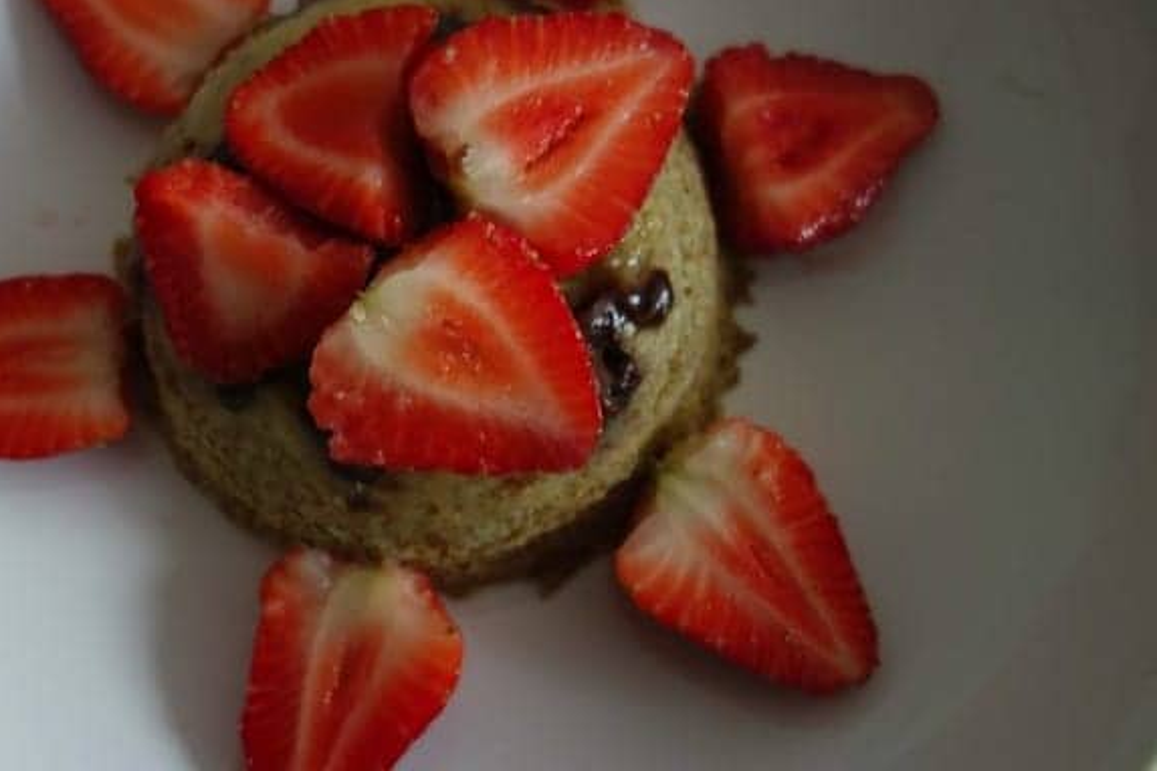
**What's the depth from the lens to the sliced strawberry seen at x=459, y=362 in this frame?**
Approximately 340 millimeters

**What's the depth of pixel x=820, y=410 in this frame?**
Approximately 379 millimeters

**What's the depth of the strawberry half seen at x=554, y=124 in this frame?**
Approximately 350 millimeters

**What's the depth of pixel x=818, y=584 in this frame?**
Approximately 356 millimeters

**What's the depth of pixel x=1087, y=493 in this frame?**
Approximately 352 millimeters

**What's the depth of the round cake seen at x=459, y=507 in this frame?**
Approximately 368 millimeters

